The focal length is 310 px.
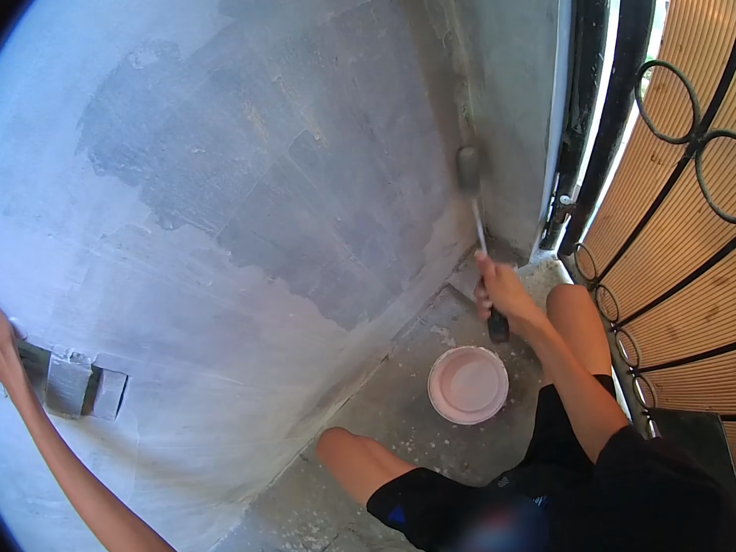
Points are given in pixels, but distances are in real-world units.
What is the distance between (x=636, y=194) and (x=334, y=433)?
737 mm

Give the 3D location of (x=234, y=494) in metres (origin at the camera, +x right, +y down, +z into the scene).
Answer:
(-0.432, 0.640, 0.685)

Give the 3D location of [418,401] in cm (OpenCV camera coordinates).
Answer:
(12.5, 32.9, 74.8)

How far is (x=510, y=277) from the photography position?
0.402 metres

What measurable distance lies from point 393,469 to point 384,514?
0.102 metres

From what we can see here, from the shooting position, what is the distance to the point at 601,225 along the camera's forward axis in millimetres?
449

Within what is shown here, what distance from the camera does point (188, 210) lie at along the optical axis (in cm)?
25.1

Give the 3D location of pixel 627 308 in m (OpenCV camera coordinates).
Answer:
(0.501, 0.063, 0.437)

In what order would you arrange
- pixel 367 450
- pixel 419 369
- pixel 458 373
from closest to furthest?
pixel 367 450 → pixel 458 373 → pixel 419 369

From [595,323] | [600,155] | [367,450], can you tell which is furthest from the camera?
[367,450]

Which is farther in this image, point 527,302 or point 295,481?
point 295,481

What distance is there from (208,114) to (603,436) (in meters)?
0.564

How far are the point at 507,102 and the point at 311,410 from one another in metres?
0.765

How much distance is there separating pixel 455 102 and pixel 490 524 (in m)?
0.621

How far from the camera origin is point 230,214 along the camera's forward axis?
0.945 ft

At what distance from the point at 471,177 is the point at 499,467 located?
0.712 meters

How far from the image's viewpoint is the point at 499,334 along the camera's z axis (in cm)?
39.6

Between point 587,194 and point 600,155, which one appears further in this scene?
point 587,194

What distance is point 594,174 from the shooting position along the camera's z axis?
381mm

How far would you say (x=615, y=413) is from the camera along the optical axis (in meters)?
0.274

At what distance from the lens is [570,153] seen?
40.7 centimetres

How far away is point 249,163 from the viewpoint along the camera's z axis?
0.888ft

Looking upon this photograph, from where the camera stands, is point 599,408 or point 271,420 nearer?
point 599,408
